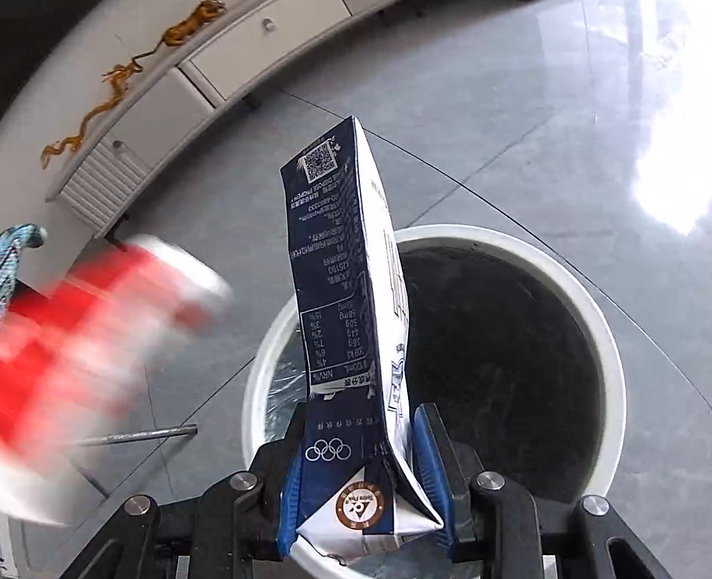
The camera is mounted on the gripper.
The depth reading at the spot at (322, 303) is 111 mm.
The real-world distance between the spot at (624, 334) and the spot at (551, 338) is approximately 266 mm.
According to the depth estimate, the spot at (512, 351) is 296 mm from the camera.
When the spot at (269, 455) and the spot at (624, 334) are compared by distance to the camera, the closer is the spot at (269, 455).
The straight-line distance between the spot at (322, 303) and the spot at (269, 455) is 48 mm.
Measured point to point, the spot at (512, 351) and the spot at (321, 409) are 249 mm apart.
